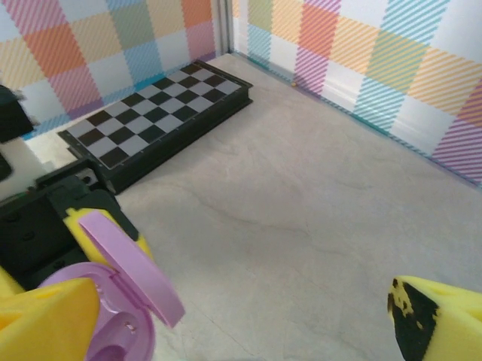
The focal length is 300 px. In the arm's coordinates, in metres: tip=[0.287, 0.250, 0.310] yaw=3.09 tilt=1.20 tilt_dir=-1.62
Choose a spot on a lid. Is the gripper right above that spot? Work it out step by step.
Lid: at (128, 263)
Going straight down, the gripper lands: below the picture
Error right in the picture ≈ -0.040 m
Error up in the picture ≈ 0.011 m
Picture right, in the arm's axes = (cos(yaw), sin(yaw)) = (cos(3.09), sin(3.09)) = (-0.999, 0.052)
Picture up, in the arm's axes = (-sin(yaw), cos(yaw)) = (-0.052, -0.999)
Move = error right × picture right + error up × picture up = -0.040 × (-0.999, 0.052) + 0.011 × (-0.052, -0.999) = (0.039, -0.013) m
Goal = tip + move = (0.287, 0.250) + (0.039, -0.013) = (0.326, 0.237) m
Distance to move = √(0.039² + (-0.013)²) = 0.041 m
Lined up (within 0.02 m)? 0.041 ≥ 0.02, so no
